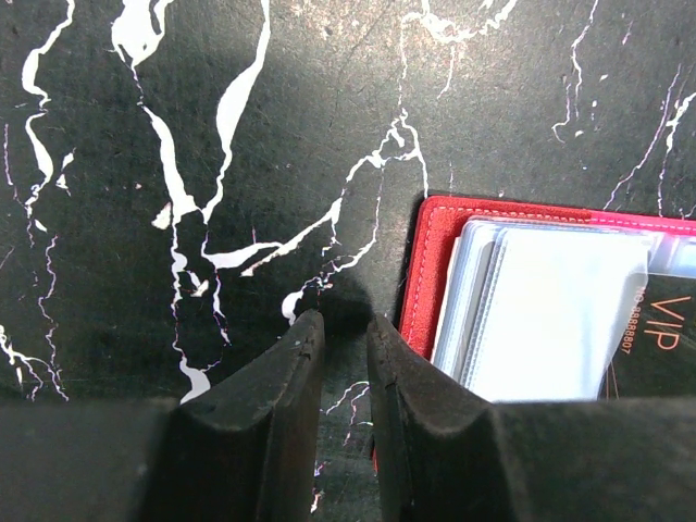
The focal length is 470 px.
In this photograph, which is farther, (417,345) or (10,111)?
(417,345)

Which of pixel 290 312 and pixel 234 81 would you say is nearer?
pixel 234 81

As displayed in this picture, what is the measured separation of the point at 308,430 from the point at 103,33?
0.108m

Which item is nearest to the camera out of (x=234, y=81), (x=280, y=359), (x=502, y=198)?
(x=280, y=359)

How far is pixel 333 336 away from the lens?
0.153m

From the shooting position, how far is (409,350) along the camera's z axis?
0.107m

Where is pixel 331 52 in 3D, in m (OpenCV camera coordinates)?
(-0.004, -0.054, 0.123)

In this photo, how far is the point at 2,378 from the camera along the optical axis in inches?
5.49

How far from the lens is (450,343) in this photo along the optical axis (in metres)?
0.154

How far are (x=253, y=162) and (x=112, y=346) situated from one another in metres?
0.071

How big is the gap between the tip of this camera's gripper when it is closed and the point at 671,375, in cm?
11.1

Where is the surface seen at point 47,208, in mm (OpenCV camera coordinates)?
(-80, -14, 125)

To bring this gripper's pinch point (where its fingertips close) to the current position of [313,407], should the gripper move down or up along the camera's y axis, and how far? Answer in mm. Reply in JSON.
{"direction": "down", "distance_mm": 20}

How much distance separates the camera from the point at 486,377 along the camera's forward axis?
15.5cm

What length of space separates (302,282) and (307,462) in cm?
5.4

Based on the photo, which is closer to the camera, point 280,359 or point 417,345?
point 280,359

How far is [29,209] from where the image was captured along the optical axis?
4.89 inches

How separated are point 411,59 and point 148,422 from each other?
0.390 feet

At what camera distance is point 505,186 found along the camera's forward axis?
0.145m

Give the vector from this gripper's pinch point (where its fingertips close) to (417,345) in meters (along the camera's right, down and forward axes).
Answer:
(0.025, 0.009, 0.008)

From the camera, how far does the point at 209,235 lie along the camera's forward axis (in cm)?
13.5

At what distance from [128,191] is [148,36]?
0.130ft

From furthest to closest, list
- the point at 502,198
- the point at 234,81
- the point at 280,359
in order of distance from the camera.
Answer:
the point at 502,198 → the point at 234,81 → the point at 280,359

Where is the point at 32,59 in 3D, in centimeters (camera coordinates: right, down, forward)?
(-7.6, -4.8, 11.2)

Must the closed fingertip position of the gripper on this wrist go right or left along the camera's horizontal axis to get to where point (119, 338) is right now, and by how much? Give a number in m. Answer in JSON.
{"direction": "left", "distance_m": 0.067}

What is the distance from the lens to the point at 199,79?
0.394 feet

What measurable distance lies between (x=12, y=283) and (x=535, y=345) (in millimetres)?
158
